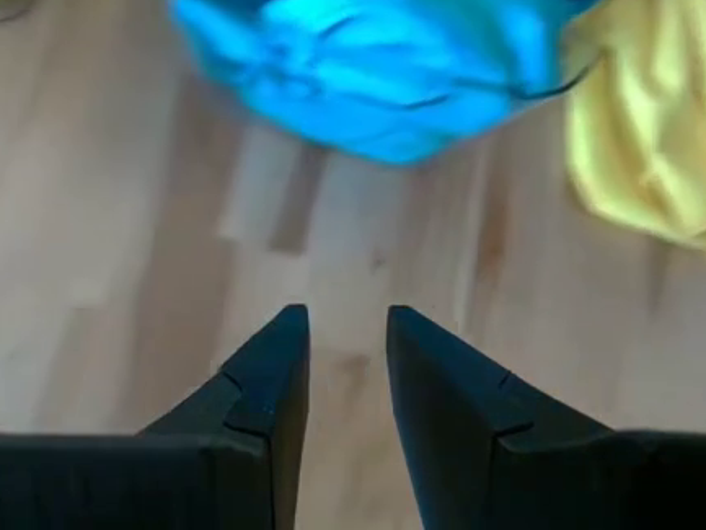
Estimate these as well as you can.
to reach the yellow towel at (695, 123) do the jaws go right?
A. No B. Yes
B
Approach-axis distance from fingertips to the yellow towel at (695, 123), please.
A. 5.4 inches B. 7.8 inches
B
